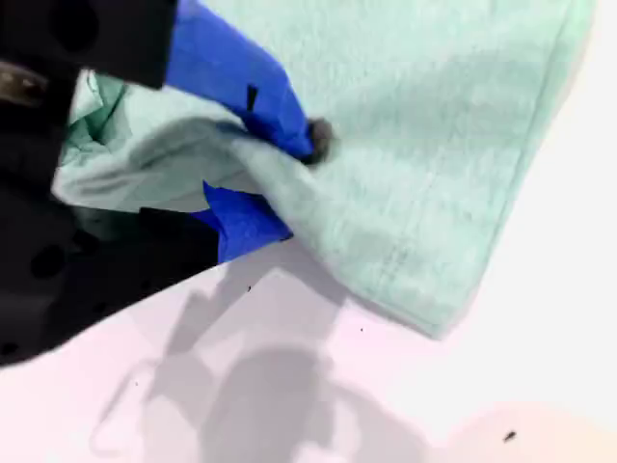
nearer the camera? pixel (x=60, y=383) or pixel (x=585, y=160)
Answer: pixel (x=585, y=160)
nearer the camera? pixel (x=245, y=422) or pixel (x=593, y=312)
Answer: pixel (x=593, y=312)
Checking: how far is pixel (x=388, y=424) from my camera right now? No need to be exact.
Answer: 12cm
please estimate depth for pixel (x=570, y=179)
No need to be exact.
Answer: 12cm
